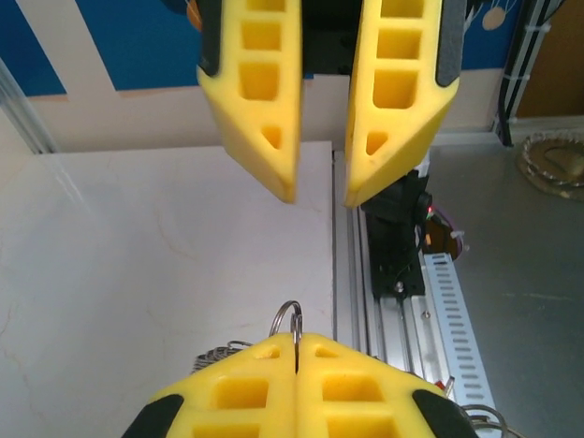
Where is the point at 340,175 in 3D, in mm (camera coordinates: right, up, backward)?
(92, 84, -707)

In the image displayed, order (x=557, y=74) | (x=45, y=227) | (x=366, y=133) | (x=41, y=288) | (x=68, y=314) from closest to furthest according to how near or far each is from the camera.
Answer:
(x=366, y=133), (x=68, y=314), (x=41, y=288), (x=45, y=227), (x=557, y=74)

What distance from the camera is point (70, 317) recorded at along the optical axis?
0.532m

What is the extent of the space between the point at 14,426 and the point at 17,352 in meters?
0.104

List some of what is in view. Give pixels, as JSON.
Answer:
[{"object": "thin ring", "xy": [295, 317]}]

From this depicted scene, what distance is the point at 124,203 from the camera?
70.3 centimetres

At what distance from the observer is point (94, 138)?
858 mm

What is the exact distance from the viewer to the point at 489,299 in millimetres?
488

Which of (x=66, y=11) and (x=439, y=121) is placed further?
(x=66, y=11)

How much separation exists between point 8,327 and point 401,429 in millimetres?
650

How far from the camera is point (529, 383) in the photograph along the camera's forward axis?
0.410m

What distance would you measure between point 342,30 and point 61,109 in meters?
0.876

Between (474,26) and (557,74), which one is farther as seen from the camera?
(557,74)

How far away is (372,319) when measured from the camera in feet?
1.592

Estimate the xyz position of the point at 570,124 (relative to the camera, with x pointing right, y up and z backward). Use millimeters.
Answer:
(564, 193, -736)

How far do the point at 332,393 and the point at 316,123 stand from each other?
752 mm

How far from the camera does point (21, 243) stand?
0.651 m

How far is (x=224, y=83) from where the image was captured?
95 millimetres
